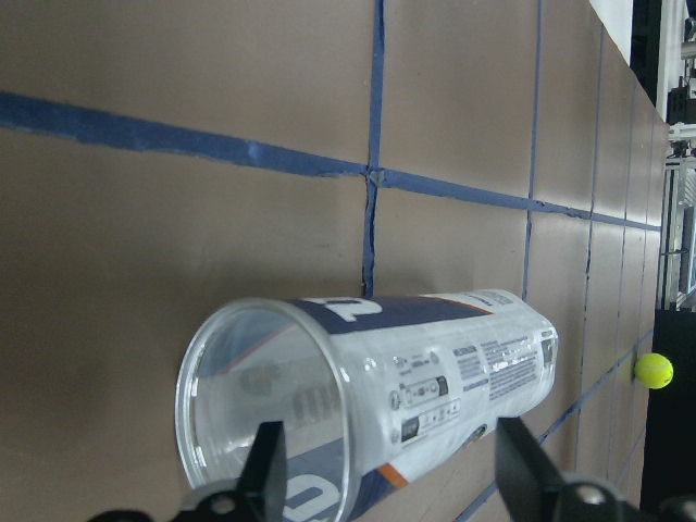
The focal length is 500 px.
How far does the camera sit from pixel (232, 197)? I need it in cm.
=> Its depth is about 18.6 cm.
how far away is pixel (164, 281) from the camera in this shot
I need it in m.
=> About 0.166 m.
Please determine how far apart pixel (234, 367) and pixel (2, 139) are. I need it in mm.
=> About 102 mm.
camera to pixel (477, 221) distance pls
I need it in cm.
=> 36.0 cm or so.
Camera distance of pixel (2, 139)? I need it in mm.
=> I'd say 127 mm.
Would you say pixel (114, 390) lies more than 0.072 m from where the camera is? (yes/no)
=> yes
